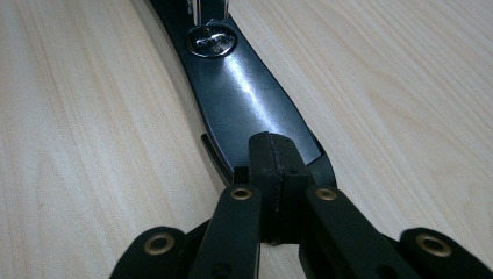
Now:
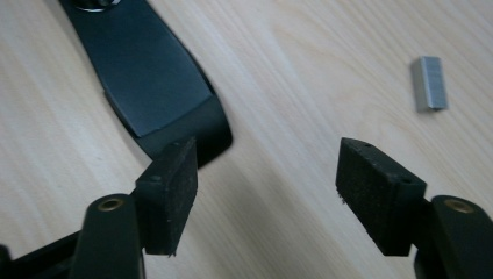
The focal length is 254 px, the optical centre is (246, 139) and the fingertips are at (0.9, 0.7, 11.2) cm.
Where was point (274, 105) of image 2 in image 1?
[374, 171]
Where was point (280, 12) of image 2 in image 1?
[375, 78]
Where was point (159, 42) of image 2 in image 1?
[268, 93]
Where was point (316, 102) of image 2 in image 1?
[417, 175]
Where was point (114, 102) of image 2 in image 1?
[216, 145]
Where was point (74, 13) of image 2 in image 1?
[186, 55]
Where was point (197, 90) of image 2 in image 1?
[307, 147]
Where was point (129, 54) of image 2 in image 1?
[237, 100]
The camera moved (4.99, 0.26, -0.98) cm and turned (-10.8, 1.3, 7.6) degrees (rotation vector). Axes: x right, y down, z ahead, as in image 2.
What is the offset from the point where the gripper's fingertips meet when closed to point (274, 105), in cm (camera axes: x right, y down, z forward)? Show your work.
Same point in image 1: (374, 171)
Lens distortion: small
Without the rotation = (374, 171) rotated by (10.8, -1.3, -7.6) degrees = (367, 106)
Parallax in x = 367 - 274 = 93 px
Pixels from centre = 367 - 246 = 121 px
Depth = (focal length * move right - pixels from centre * move ahead) / parallax = (254 * 4.99 - 121 * (-0.98)) / 93 = (1267.46 - (-118.58)) / 93 = 1386.04 / 93 = 14.9 cm
Right of the camera = (x - centre x) * depth / focal length = (274 - 246) * 14.9 / 254 = 1.6 cm
Down from the camera = (y - centre y) * depth / focal length = (105 - 139) * 14.9 / 254 = -2.0 cm
Offset = (right, down, depth) - fingertips = (1.6, -2.0, 14.9) - (0.9, 0.7, 11.2) = (0.7, -2.7, 3.7) cm
Between the fingers? no
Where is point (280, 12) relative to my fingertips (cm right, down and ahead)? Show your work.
Same point in image 1: (375, 78)
Lens distortion: small
Without the rotation = (375, 78) rotated by (10.8, -1.3, -7.6) degrees = (364, 8)
Parallax in x = 364 - 280 = 84 px
Pixels from centre = 364 - 246 = 118 px
Depth = (focal length * move right - pixels from centre * move ahead) / parallax = (254 * 4.99 - 118 * (-0.98)) / 84 = (1267.46 - (-115.64)) / 84 = 1383.1 / 84 = 16.5 cm
Right of the camera = (x - centre x) * depth / focal length = (280 - 246) * 16.5 / 254 = 2.2 cm
Down from the camera = (y - centre y) * depth / focal length = (12 - 139) * 16.5 / 254 = -8.2 cm
Offset = (right, down, depth) - fingertips = (2.2, -8.2, 16.5) - (0.9, 0.7, 11.2) = (1.3, -8.9, 5.3) cm
Between the fingers? no
